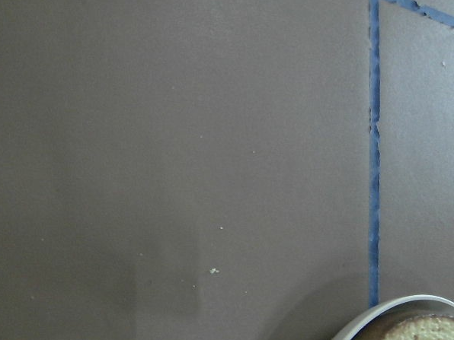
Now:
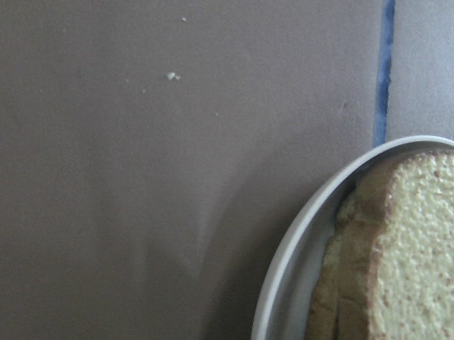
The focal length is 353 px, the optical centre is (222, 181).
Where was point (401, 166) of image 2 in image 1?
[387, 336]
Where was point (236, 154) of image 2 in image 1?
[260, 319]
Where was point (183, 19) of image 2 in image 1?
[220, 227]
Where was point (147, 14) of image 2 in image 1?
[195, 229]
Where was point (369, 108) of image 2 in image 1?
[363, 263]
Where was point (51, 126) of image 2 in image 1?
[130, 322]
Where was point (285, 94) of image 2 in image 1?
[296, 266]
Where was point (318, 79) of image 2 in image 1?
[321, 249]
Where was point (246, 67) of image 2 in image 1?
[266, 252]
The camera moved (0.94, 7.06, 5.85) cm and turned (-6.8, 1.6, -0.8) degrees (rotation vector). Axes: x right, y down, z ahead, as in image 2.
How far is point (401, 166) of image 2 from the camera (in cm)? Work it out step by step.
Same point in image 1: (387, 336)
Lens distortion: small
Without the rotation = (387, 336) rotated by (6.8, -1.6, 0.8) degrees = (367, 289)
Disparity in y = 289 - 166 = 123 px
Pixels from centre = 289 - 181 = 108 px
Depth = (focal length * move down - pixels from centre * move ahead) / disparity = (353 * 7.06 - 108 * 5.85) / 123 = (2492.18 - 631.8) / 123 = 1860.38 / 123 = 15.1 cm
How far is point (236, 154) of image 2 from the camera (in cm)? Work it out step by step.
Same point in image 1: (260, 319)
Lens distortion: small
Without the rotation = (260, 319) rotated by (6.8, -1.6, 0.8) degrees = (247, 273)
Disparity in y = 273 - 154 = 119 px
Pixels from centre = 273 - 181 = 92 px
Depth = (focal length * move down - pixels from centre * move ahead) / disparity = (353 * 7.06 - 92 * 5.85) / 119 = (2492.18 - 538.2) / 119 = 1953.98 / 119 = 16.4 cm
